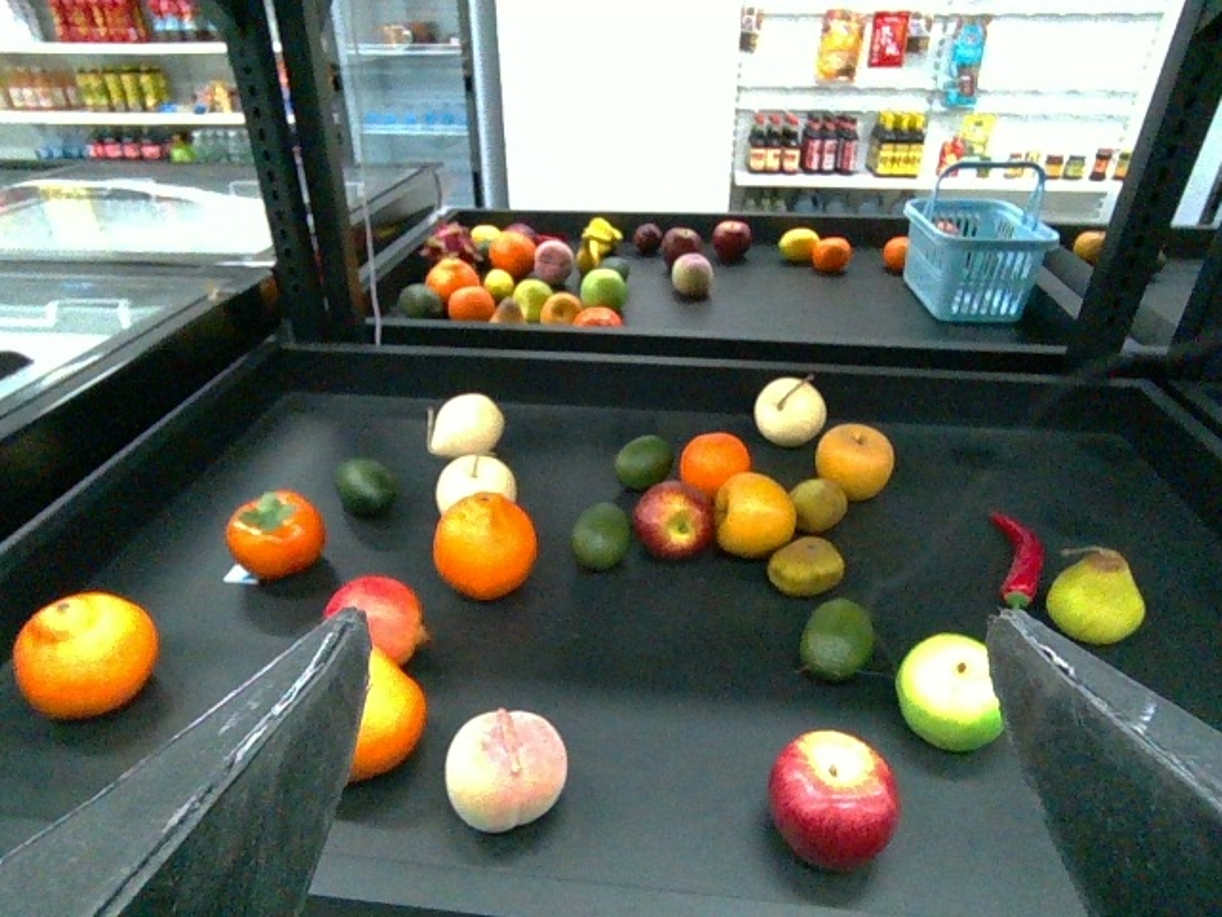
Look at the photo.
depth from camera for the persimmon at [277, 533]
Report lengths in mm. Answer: approx. 733 mm
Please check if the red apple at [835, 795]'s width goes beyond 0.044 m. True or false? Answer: true
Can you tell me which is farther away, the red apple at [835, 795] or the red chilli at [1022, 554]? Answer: the red chilli
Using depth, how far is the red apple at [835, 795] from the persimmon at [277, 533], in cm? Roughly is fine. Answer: approx. 55 cm
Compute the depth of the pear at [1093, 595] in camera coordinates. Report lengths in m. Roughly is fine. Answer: approx. 0.70 m
